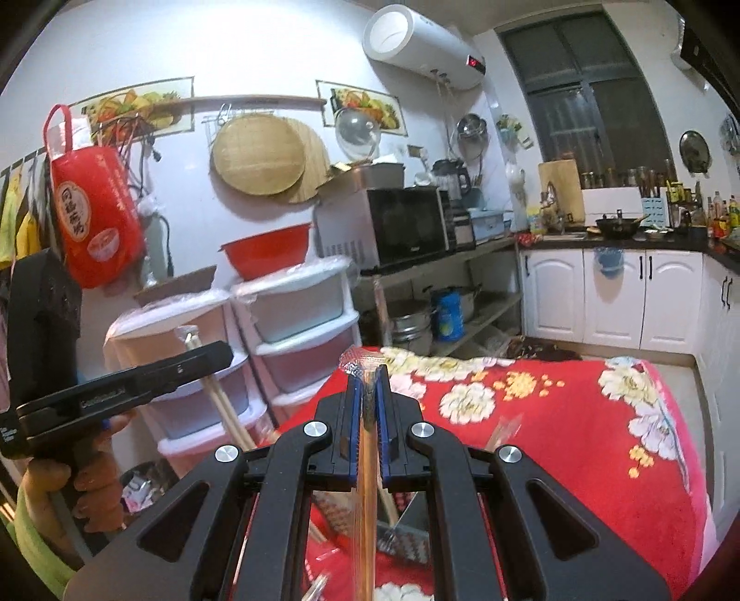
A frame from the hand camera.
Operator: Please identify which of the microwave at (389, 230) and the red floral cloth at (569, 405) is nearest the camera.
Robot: the red floral cloth
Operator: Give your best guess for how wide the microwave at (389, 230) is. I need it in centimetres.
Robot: 28.1 centimetres
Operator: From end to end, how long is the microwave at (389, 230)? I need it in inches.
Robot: 21.5 inches
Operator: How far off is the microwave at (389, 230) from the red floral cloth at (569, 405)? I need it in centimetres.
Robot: 73.9 centimetres
